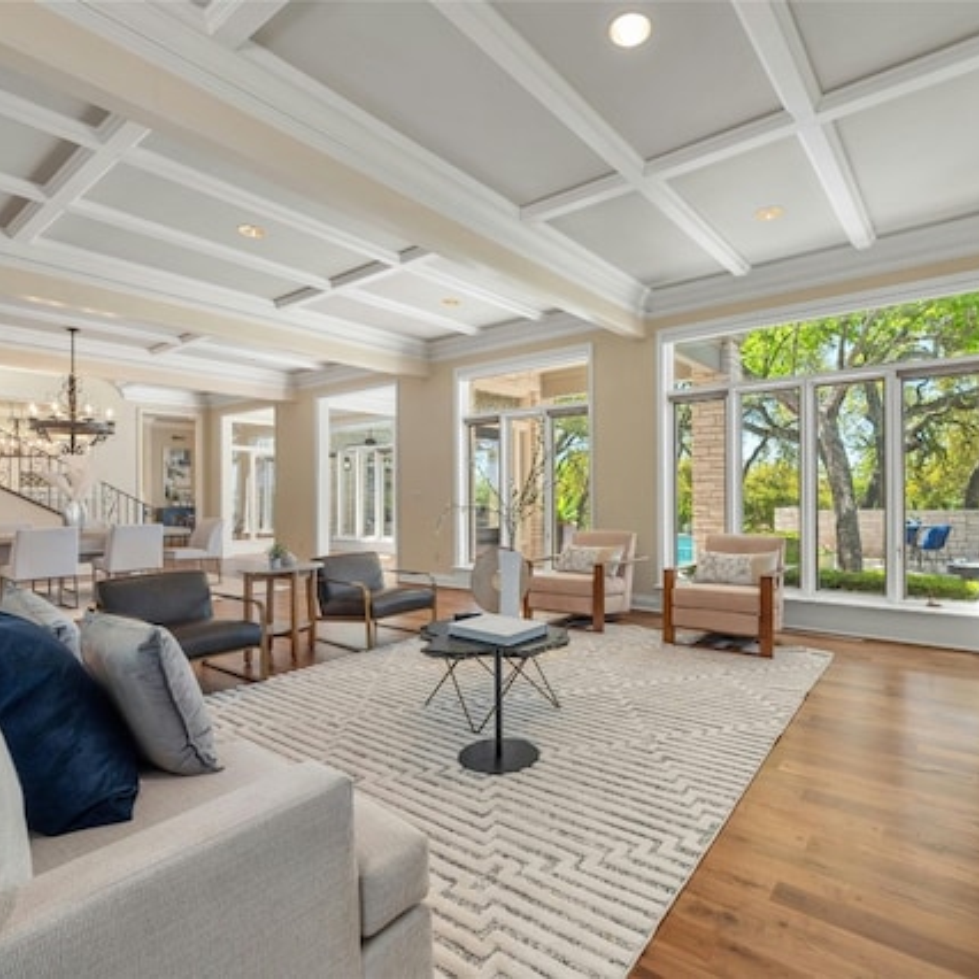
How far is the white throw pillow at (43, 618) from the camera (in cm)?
194.0
